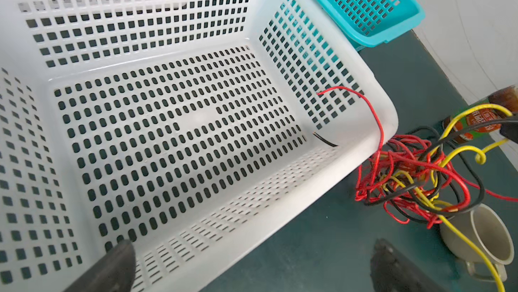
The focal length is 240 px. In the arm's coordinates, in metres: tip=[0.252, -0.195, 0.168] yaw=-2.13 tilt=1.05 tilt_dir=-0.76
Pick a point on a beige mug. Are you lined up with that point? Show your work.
Beige mug: at (482, 218)
Where the gripper would land, going straight down: (216, 263)
Gap right in the image ≈ 0.378 m
Gap up in the image ≈ 0.055 m
Image right, in the arm's axes = (cos(yaw), sin(yaw)) = (cos(-2.13), sin(-2.13)) = (-0.531, -0.848)
Image up, in the arm's axes = (-sin(yaw), cos(yaw)) = (0.848, -0.531)
Move = gap right · image right + gap up · image up = 0.378 · (-0.531, -0.848) + 0.055 · (0.848, -0.531) = (-0.154, -0.350) m
New position = tip + move = (0.252, -0.195) + (-0.154, -0.350) = (0.098, -0.545) m
Distance to move = √((-0.154)² + (-0.350)²) = 0.382 m
Lined up (within 0.02 m)? 0.382 ≥ 0.02, so no
